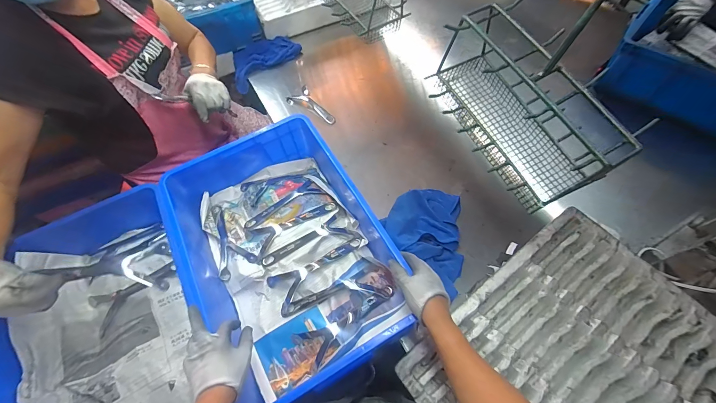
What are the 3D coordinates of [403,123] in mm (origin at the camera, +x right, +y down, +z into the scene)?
(140, -243, 981)

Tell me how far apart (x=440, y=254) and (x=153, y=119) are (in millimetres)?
748

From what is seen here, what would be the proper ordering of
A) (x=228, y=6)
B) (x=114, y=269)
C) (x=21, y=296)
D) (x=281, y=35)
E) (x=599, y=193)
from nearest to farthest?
(x=21, y=296)
(x=114, y=269)
(x=599, y=193)
(x=228, y=6)
(x=281, y=35)

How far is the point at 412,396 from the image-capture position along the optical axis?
21.46 inches

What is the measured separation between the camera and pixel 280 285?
0.67 meters

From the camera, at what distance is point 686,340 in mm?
590

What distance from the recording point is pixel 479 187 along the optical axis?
2.848 feet

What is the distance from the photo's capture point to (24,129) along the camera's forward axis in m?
0.60

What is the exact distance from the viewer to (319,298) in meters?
0.65

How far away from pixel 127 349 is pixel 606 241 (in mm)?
982

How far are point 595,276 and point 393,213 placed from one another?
1.500 ft

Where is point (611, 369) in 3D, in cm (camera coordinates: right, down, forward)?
(45.7, 30.3, 56.9)

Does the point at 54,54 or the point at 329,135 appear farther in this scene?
the point at 329,135

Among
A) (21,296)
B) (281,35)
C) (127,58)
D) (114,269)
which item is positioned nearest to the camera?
(21,296)

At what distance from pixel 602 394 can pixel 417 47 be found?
1.24m

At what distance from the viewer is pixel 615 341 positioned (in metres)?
0.58

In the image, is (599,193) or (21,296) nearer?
(21,296)

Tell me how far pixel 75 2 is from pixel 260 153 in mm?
426

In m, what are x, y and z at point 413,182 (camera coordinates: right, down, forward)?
(0.160, -0.056, 0.912)

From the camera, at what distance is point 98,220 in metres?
0.68

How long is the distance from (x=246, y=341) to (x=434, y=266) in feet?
1.43

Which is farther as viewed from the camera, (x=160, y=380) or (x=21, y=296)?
(x=160, y=380)

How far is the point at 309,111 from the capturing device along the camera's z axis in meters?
1.06
